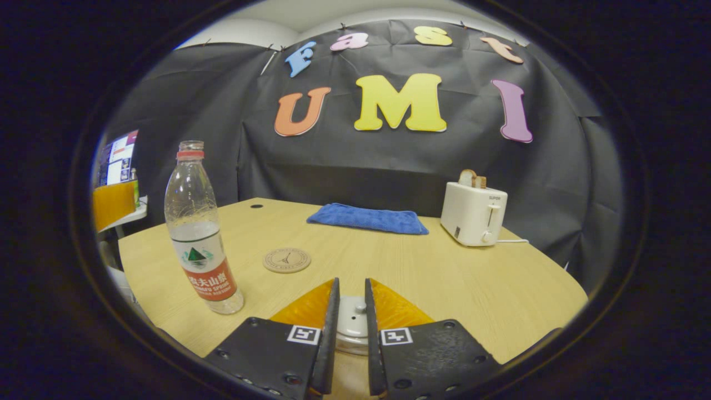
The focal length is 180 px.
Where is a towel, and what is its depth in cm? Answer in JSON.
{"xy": [369, 218], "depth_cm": 53.8}
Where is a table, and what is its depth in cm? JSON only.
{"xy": [444, 278], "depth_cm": 25.8}
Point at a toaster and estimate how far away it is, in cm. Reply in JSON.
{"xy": [473, 214], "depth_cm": 36.0}
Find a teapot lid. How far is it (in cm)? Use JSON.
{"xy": [352, 316], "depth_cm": 8.9}
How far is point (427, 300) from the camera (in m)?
0.204
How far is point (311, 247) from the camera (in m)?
0.363
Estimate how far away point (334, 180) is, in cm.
71.0
